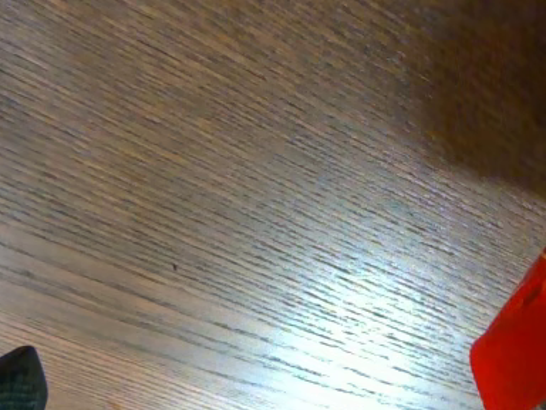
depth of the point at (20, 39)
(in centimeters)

Maybe 10.1 cm.

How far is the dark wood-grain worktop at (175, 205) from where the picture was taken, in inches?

Somewhere near 4.8 in.

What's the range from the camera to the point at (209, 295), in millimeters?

That's 135 mm.

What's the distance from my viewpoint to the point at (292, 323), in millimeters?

The point at (292, 323) sits about 141 mm away.

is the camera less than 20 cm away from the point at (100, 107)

yes

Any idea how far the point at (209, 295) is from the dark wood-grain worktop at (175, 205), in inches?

Close to 1.2 in.

